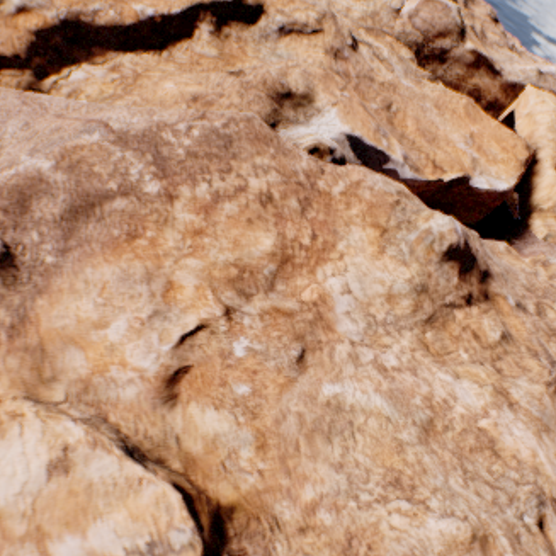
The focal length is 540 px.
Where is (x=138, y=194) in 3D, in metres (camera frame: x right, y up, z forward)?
(-5.01, 2.99, 21.97)

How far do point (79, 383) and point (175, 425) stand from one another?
308 centimetres

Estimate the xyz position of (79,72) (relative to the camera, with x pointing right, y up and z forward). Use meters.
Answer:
(-9.74, 10.22, 31.05)

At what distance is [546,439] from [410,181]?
1845 centimetres

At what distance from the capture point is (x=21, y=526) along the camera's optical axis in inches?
511

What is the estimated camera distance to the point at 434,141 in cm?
4115

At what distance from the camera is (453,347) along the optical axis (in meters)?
24.4

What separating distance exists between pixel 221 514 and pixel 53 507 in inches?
177

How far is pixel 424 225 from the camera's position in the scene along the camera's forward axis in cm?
2637

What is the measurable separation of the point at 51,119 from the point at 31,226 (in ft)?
24.8

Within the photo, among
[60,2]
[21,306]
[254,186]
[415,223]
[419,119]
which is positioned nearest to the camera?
[21,306]

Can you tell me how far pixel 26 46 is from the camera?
1167 inches

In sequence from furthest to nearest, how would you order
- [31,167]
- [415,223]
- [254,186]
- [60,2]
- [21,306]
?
[60,2], [415,223], [254,186], [31,167], [21,306]

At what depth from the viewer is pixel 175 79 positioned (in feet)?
107

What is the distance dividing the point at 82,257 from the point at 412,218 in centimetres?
1540

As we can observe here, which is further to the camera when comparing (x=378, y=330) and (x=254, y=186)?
(x=254, y=186)

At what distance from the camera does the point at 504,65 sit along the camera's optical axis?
58.2m

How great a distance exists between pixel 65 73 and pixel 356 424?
2331cm

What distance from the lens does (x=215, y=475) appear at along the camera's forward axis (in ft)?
53.4

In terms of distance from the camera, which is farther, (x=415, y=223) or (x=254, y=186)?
(x=415, y=223)

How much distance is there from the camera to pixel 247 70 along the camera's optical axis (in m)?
31.7

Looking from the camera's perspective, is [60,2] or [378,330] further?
[60,2]

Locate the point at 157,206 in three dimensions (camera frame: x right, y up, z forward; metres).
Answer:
(-4.38, 2.58, 22.09)
